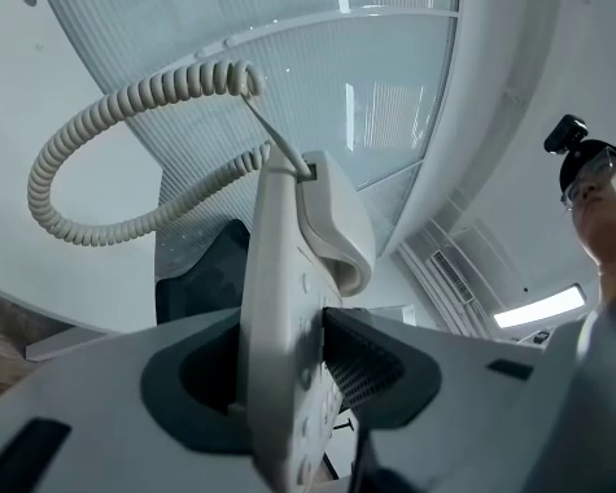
**Would point (414, 289) be more than 6 meters from the camera in this shot? Return a boolean.**
False

**From where this photo was taken, how far away is point (343, 40)?**
About 0.49 meters

**distance camera point (145, 309)**
About 0.31 meters

**Not the pixel distance, the real one: how far is point (432, 266) from point (376, 226)?**
About 1.35 meters

